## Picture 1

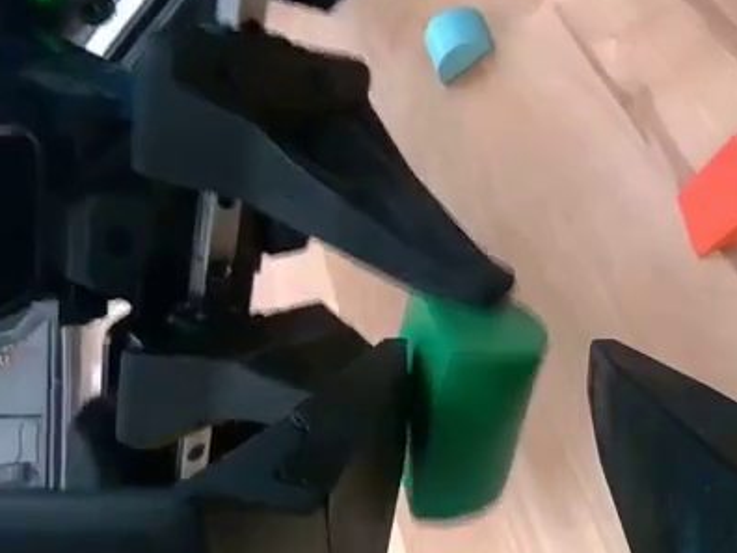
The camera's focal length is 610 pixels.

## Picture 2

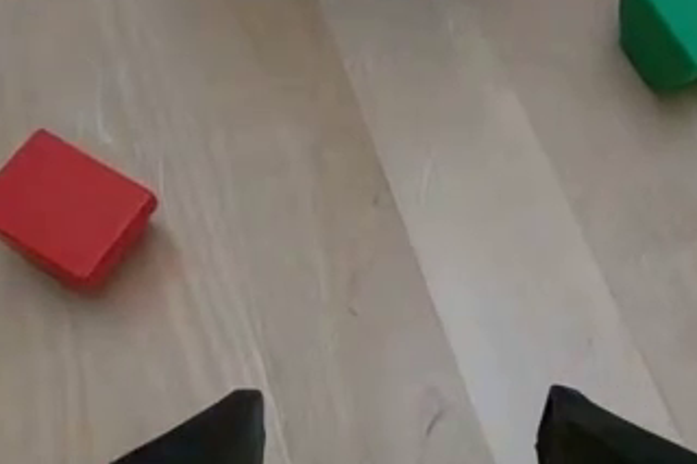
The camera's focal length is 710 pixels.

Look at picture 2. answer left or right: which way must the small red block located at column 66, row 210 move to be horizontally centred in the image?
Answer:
Right
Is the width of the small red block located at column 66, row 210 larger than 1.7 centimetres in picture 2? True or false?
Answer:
True
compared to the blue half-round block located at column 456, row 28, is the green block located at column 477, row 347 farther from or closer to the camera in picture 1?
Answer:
Closer
